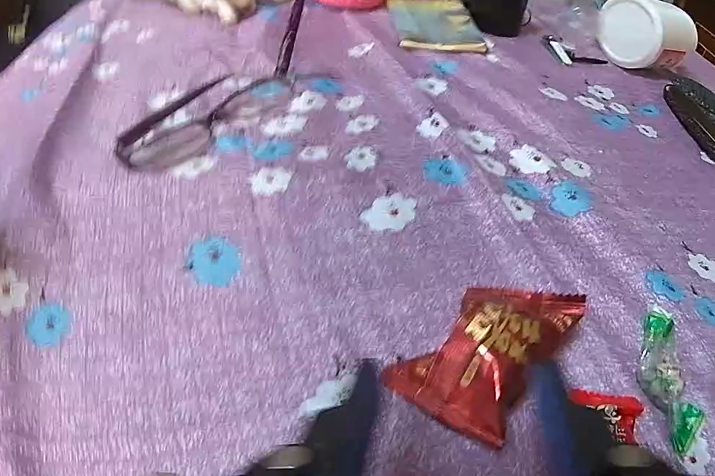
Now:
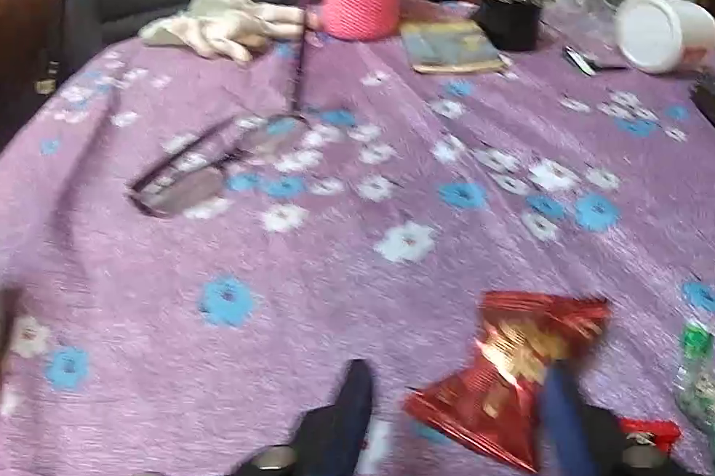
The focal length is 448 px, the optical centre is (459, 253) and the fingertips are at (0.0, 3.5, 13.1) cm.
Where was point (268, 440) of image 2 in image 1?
[256, 400]
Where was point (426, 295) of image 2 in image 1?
[408, 265]
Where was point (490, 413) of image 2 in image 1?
[466, 384]
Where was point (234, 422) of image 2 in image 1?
[222, 382]
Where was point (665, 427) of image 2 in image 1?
[628, 402]
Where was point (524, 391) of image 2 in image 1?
[499, 365]
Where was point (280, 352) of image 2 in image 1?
[267, 313]
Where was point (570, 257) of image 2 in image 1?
[545, 239]
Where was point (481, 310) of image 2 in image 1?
[465, 295]
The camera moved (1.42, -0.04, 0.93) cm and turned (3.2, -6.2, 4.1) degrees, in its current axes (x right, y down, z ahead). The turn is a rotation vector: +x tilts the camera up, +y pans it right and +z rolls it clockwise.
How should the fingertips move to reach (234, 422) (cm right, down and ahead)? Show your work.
In image 1: (222, 382)
Lens distortion: too large to triangulate
Depth by eye ≈ 13.9 cm
Right of the camera ≈ -8.2 cm
Down from the camera ≈ 6.1 cm
From the fingertips = (right, down, depth) - fingertips = (-8.2, 6.1, 13.9) - (0.0, 3.5, 13.1) = (-8.2, 2.6, 0.8) cm
Is that point where the fingertips would close? no
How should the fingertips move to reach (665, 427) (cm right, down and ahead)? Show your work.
In image 1: (628, 402)
Lens distortion: too large to triangulate
Depth by eye ≈ 14.4 cm
Right of the camera ≈ 7.6 cm
Down from the camera ≈ 6.4 cm
From the fingertips = (right, down, depth) - fingertips = (7.6, 6.4, 14.4) - (0.0, 3.5, 13.1) = (7.6, 2.9, 1.3) cm
Is that point where the fingertips would close? no
